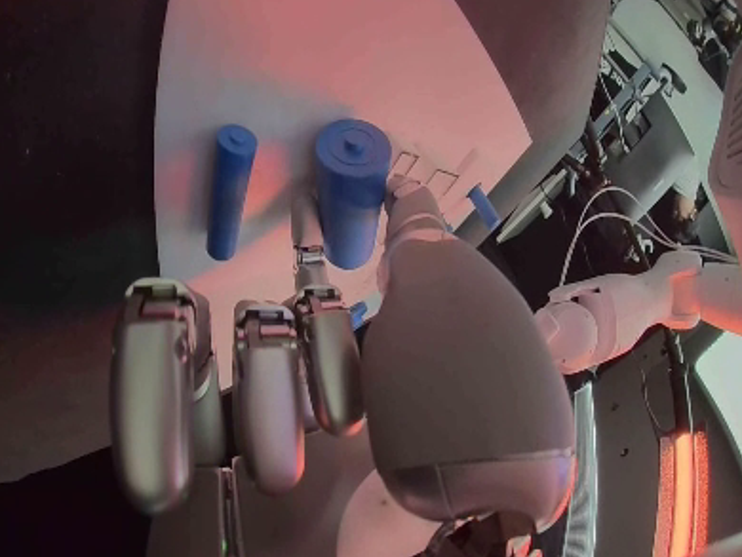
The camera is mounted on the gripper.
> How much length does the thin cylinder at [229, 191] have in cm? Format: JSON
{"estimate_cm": 4.8}
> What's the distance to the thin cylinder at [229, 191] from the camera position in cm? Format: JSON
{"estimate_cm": 8.3}
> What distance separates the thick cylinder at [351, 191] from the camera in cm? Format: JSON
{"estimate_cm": 10.7}
